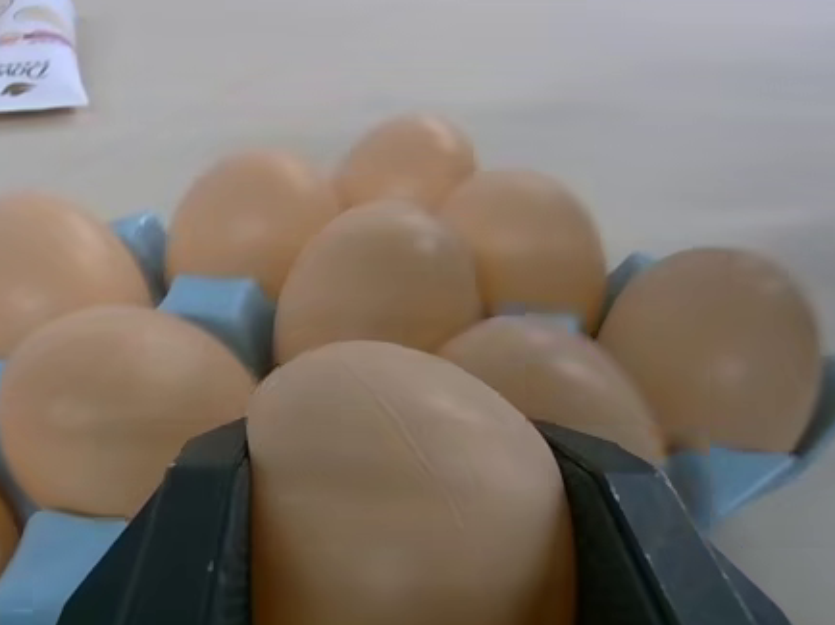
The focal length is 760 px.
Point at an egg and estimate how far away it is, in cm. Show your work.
Location: (397, 529)
Edge pixels: (254, 546), (569, 532)
Size in the image = √((569 − 254)² + (546 − 532)²) = 315 px
True size ≈ 3.3 cm
Distance = focal length × true size / size in the image = 760 × 3.3 / 315 = 8.0 cm
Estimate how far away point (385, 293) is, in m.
0.15
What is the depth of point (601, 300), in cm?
17.0
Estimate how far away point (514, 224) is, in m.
0.17
